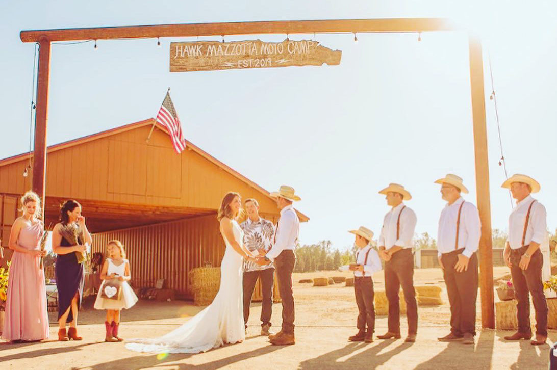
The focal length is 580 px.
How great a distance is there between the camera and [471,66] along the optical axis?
9.37m

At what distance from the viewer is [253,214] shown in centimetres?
899

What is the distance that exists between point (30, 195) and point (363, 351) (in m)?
4.87

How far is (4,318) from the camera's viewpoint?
8008 millimetres

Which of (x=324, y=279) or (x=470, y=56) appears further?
(x=324, y=279)

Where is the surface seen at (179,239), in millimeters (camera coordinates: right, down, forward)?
(-3514, 1952, 20781)

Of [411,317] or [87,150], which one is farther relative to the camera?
[87,150]

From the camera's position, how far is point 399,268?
7570 mm

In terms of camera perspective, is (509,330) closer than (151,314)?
Yes

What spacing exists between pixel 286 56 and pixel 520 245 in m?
4.58

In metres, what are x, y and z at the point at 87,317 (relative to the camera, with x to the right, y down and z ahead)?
(-4.16, 2.89, 12.75)

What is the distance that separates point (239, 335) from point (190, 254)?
12.8m

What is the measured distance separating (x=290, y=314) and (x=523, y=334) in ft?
9.81

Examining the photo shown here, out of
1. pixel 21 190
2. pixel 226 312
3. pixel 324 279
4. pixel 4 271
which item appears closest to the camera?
pixel 226 312

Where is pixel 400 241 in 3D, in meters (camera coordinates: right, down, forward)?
(1.58, 0.73, 7.54)

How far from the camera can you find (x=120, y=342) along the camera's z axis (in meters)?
7.80

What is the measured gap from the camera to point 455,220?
7500mm

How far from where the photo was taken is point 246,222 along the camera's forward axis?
30.2 ft

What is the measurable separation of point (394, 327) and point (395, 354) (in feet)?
4.49

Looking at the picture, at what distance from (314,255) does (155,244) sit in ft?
114

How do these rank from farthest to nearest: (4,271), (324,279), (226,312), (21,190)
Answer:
(324,279) → (21,190) → (4,271) → (226,312)

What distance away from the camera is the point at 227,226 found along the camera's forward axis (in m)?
7.55

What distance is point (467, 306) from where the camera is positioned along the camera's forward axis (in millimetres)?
7340
